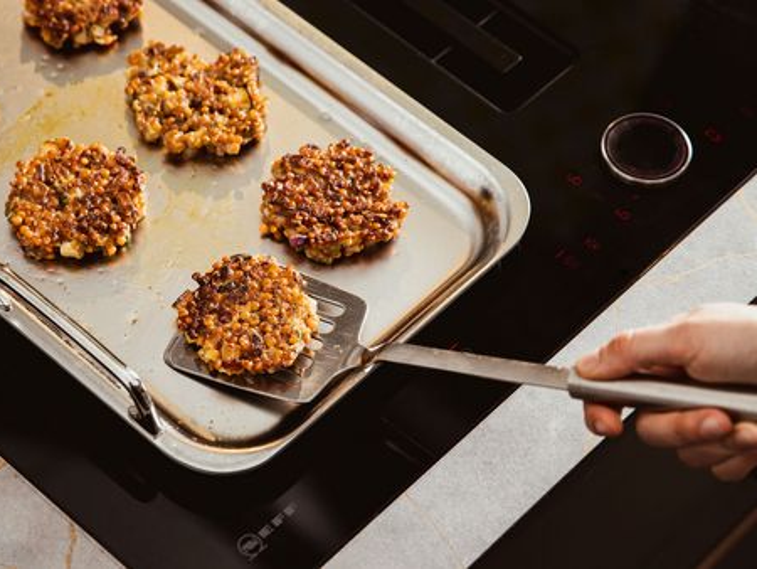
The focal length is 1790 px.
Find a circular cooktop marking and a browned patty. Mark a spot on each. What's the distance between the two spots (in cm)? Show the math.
Circular cooktop marking: at (646, 148), depth: about 99.0 cm
Browned patty: at (330, 202), depth: about 95.0 cm
Gap in the image plane: about 17.9 cm
Depth gap = 99.0 - 95.0 = 4.0 cm
Total distance = sqrt(gap in the image plane^2 + depth gap^2) = sqrt(17.9^2 + 4.0^2) = 18.3 cm
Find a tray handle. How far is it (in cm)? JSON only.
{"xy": [71, 332], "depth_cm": 86.9}
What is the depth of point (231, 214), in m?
0.972
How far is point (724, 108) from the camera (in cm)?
100.4
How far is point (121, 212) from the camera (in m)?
0.952
